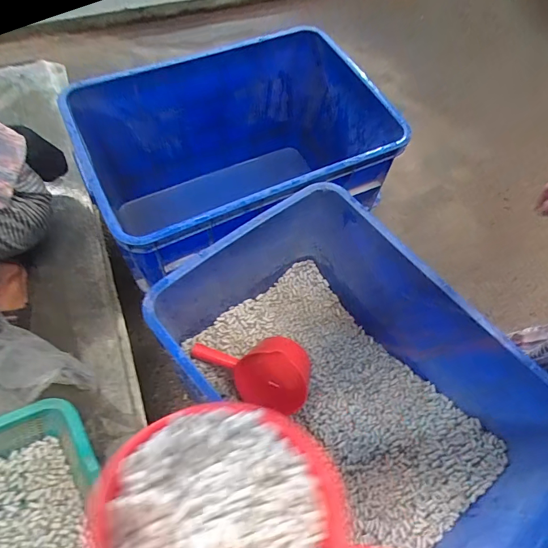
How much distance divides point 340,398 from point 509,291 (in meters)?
0.607

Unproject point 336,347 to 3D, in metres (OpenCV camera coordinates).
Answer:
(0.150, 0.176, 0.954)

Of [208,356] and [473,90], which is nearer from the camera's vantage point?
[208,356]

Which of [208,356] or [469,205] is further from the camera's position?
[469,205]

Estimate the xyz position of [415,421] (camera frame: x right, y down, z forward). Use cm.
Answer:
(29.6, 31.0, 84.0)

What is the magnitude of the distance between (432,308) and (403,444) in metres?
0.321

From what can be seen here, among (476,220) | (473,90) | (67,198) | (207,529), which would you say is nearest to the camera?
(207,529)

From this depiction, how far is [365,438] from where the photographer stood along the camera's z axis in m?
0.842

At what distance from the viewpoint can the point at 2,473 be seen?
65.5cm

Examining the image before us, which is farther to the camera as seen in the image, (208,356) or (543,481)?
(208,356)

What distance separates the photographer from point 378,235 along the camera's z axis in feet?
2.299

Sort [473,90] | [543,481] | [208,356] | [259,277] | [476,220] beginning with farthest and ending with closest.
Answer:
[473,90]
[476,220]
[259,277]
[208,356]
[543,481]

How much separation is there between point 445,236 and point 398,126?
48.0 cm

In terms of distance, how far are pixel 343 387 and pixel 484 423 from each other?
11.14 inches

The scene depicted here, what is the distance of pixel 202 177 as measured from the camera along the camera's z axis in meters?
1.217

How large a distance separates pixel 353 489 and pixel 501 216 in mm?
927

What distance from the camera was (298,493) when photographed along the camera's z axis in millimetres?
334

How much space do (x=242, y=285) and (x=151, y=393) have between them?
319 mm

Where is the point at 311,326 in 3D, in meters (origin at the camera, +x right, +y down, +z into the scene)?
(0.091, 0.128, 0.973)

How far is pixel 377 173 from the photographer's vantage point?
2.754ft

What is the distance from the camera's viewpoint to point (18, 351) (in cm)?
70.4

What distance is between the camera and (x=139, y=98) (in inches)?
33.69

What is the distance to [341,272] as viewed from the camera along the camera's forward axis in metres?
0.905
